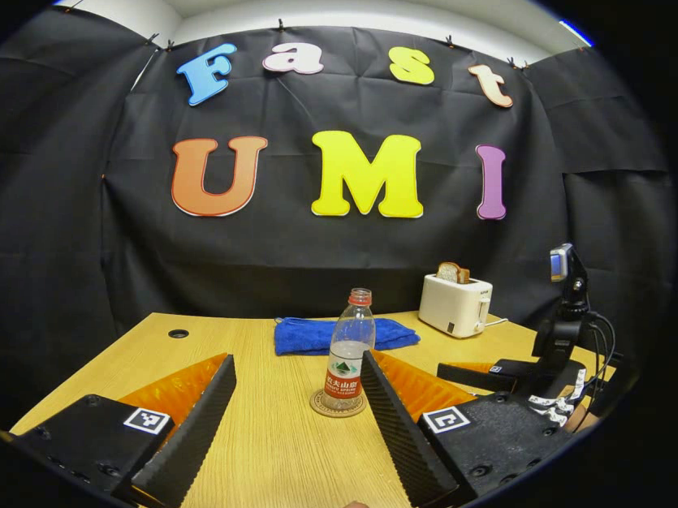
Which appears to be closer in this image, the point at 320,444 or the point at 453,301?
the point at 320,444

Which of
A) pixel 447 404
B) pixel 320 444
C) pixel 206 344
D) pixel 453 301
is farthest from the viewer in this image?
pixel 453 301

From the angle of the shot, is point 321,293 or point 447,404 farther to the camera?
point 321,293

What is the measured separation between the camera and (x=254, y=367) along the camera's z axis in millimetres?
431

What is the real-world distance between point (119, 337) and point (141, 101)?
96.9cm

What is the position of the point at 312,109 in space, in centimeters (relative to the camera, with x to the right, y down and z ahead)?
(-6.9, -52.2, 70.3)

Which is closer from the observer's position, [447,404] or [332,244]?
[447,404]

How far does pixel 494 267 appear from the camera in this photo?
78.9cm

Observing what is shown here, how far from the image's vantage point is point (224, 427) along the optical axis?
0.809 feet

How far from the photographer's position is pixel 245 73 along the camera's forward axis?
0.656 metres

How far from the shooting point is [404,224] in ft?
2.531

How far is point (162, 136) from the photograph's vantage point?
61.5cm

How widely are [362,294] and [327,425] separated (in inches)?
8.53

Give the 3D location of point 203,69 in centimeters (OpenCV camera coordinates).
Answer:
(-46.7, -78.7, 62.5)

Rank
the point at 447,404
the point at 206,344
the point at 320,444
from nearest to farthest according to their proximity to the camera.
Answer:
the point at 447,404 → the point at 320,444 → the point at 206,344

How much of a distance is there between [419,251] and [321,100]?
2.081ft

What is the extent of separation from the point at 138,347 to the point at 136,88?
3.385 ft

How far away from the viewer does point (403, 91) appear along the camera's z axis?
746 millimetres

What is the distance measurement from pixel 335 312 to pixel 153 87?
3.753 ft

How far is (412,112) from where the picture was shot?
75.8 cm

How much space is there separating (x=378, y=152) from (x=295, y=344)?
2.147 ft

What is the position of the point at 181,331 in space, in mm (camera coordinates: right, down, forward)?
(-386, 225, 535)

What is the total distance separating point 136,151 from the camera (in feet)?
1.920
